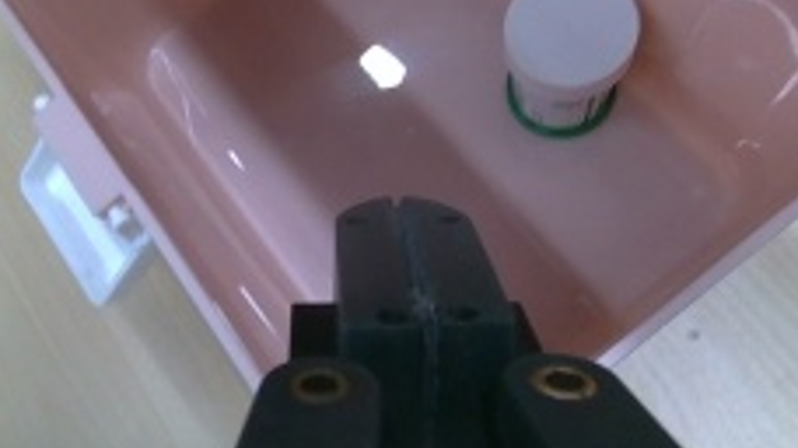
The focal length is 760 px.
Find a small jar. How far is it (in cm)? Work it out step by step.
Location: (568, 47)
Endpoints: (505, 49), (635, 49)
Size in pixels = 635 - 505 = 130 px
True size ≈ 3.8 cm
Distance from the camera = focal length * true size / size in pixels = 760 * 3.8 / 130 = 22.2 cm
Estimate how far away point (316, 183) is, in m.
0.296
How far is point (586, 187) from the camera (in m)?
0.276
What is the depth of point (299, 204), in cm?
29.6
